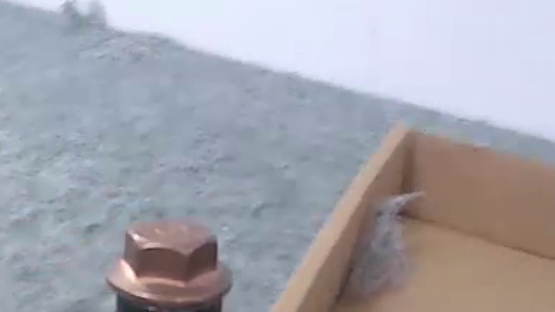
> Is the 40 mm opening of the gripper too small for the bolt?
Nope
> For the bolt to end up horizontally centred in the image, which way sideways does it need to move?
Right
